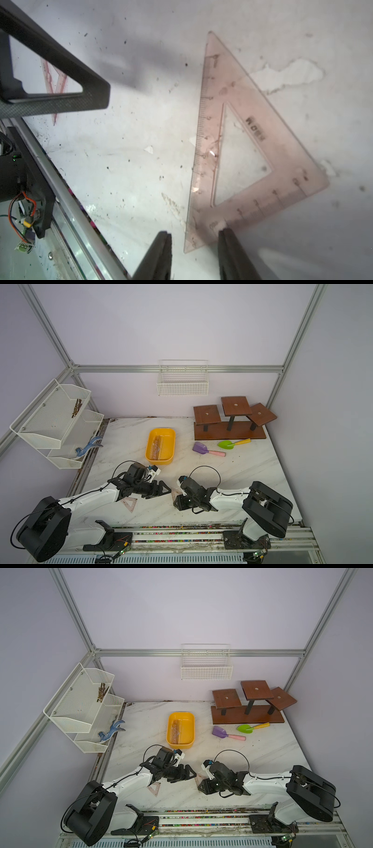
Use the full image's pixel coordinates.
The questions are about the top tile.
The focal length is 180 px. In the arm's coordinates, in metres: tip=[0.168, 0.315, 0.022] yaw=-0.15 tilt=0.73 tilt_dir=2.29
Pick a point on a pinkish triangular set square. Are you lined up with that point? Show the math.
Pinkish triangular set square: pixel (261, 129)
Where the gripper would land if lowered vertically: (207, 229)
Gap right in the picture ≈ 0.030 m
Gap up in the picture ≈ 0.054 m
Picture right, in the arm's axes = (cos(yaw), sin(yaw)) = (cos(-0.15), sin(-0.15)) = (0.989, -0.149)
Picture up, in the arm's axes = (-sin(yaw), cos(yaw)) = (0.149, 0.989)
Move = gap right × picture right + gap up × picture up = 0.030 × (0.989, -0.149) + 0.054 × (0.149, 0.989) = (0.038, 0.049) m
New position = tip + move = (0.168, 0.315) + (0.038, 0.049) = (0.206, 0.364) m
Length of the move = √(0.038² + 0.049²) = 0.062 m
Lined up (within 0.02 m)? 0.062 ≥ 0.02, so no
